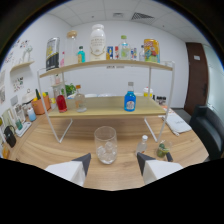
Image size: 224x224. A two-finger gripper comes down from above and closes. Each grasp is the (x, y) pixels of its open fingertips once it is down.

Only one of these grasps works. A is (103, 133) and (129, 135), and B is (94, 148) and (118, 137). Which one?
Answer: B

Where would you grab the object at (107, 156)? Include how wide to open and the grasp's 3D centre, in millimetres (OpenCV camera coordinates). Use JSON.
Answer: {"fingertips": [[91, 141], [119, 139]], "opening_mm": 83, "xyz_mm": [-19, 84, 250]}

